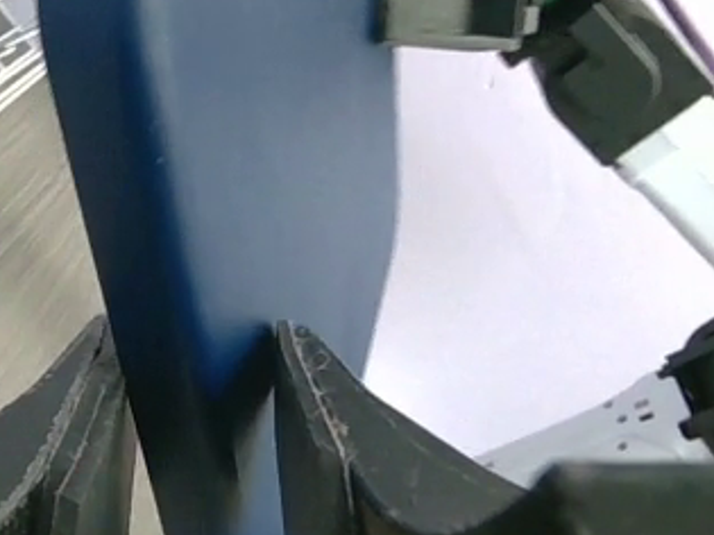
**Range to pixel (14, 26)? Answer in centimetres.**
About 72.2 centimetres

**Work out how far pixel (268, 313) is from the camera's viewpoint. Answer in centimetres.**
About 14.1 centimetres

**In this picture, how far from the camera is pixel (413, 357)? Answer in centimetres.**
About 94.0 centimetres

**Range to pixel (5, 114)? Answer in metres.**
About 0.664 metres

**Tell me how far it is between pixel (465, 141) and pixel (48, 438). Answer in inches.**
About 29.5 inches

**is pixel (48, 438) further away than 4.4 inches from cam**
No

